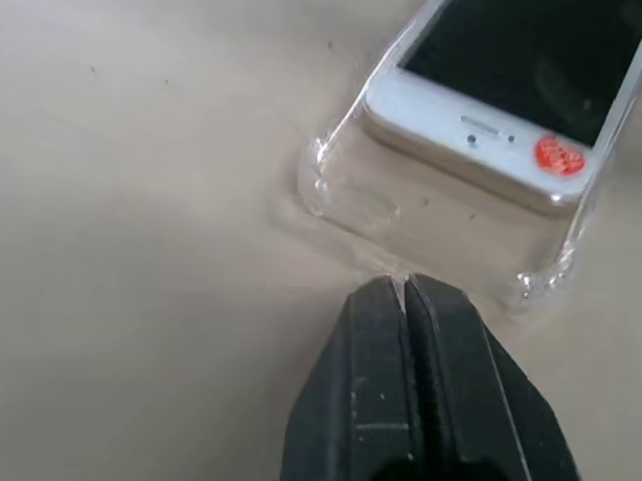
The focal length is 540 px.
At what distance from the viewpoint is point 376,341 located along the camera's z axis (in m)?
0.07

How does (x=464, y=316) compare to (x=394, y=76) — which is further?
(x=394, y=76)

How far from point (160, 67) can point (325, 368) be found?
0.10 m

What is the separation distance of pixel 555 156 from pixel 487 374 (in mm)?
68

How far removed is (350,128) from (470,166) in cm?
2.9

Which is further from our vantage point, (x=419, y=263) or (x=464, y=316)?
(x=419, y=263)

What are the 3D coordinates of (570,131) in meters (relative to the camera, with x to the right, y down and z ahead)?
(0.055, -0.024, 0.117)

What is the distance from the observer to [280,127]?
0.12 metres

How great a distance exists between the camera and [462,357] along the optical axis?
0.07 m

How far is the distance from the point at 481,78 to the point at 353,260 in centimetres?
5.4

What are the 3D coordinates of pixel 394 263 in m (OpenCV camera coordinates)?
(0.015, 0.005, 0.111)

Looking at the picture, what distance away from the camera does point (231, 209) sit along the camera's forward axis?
115mm

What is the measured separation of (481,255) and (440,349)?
0.05 m

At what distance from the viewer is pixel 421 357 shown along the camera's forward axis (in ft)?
0.22

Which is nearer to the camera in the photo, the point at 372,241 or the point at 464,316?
the point at 464,316

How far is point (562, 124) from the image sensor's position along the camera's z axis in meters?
0.12

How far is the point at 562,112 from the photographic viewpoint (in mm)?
120

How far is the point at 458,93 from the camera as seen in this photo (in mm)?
123

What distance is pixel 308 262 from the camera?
0.11 meters

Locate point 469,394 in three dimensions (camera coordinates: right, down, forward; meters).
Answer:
(0.017, 0.018, 0.061)

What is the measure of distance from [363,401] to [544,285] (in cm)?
6.3
